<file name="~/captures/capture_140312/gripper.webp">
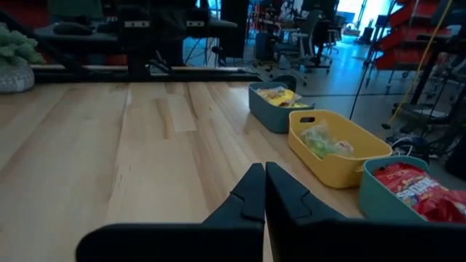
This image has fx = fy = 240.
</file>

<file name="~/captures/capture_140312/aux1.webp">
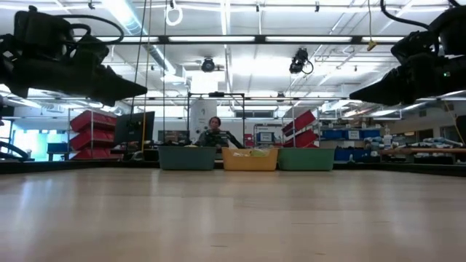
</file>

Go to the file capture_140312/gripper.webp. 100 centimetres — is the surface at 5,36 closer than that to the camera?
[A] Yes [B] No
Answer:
[A] Yes
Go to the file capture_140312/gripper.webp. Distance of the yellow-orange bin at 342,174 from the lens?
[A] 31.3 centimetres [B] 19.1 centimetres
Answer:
[A] 31.3 centimetres
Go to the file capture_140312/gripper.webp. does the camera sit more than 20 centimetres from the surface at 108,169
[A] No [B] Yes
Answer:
[B] Yes
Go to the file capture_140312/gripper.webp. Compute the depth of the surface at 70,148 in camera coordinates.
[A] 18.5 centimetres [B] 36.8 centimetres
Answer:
[B] 36.8 centimetres
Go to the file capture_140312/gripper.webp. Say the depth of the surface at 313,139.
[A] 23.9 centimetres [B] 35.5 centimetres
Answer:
[B] 35.5 centimetres
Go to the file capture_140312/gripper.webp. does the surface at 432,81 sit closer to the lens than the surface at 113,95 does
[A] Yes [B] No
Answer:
[B] No
